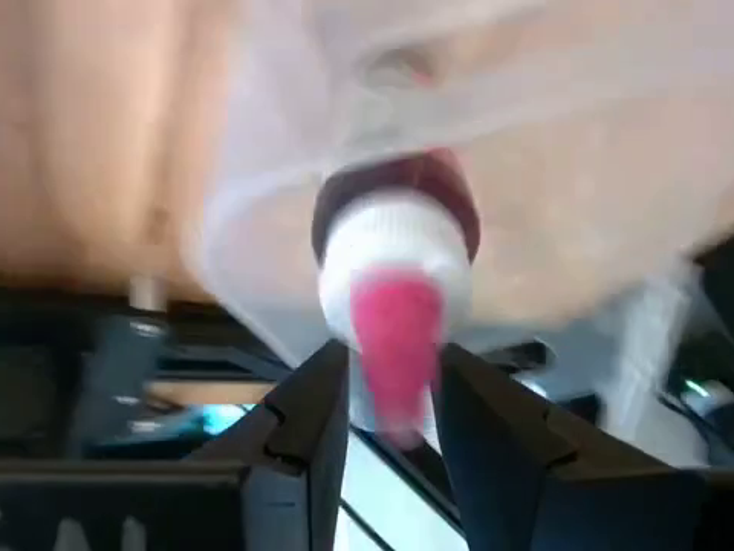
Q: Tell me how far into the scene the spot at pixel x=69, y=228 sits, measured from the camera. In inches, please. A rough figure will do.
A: Approximately 8 inches.
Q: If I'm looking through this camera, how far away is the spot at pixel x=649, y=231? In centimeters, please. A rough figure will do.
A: Approximately 27 centimeters.
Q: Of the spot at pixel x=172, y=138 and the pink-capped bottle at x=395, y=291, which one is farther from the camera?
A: The spot at pixel x=172, y=138.
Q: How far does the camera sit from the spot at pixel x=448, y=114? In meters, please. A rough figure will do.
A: Approximately 0.18 meters.
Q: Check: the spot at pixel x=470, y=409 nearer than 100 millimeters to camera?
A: Yes.
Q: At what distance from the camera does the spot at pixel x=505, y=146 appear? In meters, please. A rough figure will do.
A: Approximately 0.20 meters.
